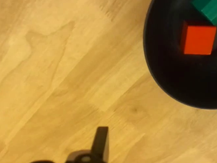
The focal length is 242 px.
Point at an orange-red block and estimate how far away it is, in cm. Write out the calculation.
Location: (199, 39)
Edges: (199, 55), (200, 25)
Span in the image = √((200 − 199)² + (55 − 25)²) = 30 px
Physical span ≈ 3.4 cm
Distance = focal length × physical span / span in the image = 242 × 3.4 / 30 = 27.4 cm
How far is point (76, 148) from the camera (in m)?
0.41
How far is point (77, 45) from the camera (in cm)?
31.2
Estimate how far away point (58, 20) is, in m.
0.30
